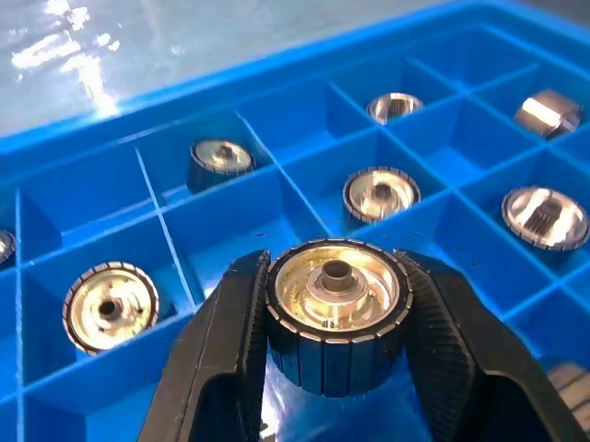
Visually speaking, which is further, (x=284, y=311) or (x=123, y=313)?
(x=123, y=313)

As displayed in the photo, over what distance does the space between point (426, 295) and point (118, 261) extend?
130 mm

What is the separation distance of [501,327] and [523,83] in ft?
0.59

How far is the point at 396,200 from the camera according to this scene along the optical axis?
16.7cm

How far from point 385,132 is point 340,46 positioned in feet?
0.18

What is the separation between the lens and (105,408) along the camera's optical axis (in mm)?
136

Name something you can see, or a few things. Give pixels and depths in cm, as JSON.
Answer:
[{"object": "roller", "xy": [336, 308], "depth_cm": 7.8}]

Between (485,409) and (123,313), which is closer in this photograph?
(485,409)

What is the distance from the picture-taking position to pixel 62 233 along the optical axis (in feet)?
0.60

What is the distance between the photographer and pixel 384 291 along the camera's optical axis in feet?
0.27

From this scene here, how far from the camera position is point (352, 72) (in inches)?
7.91

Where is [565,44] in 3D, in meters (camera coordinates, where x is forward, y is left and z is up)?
(0.184, -0.140, 0.089)

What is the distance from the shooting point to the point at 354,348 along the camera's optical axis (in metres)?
0.07

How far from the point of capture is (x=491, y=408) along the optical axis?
0.198 ft

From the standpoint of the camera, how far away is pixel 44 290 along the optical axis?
5.80 inches

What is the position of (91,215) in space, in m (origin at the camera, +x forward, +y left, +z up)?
(0.184, 0.100, 0.002)

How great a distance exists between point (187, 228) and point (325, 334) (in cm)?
10.3

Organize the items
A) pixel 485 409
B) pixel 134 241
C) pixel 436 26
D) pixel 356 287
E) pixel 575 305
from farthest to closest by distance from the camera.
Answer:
pixel 436 26
pixel 134 241
pixel 575 305
pixel 356 287
pixel 485 409
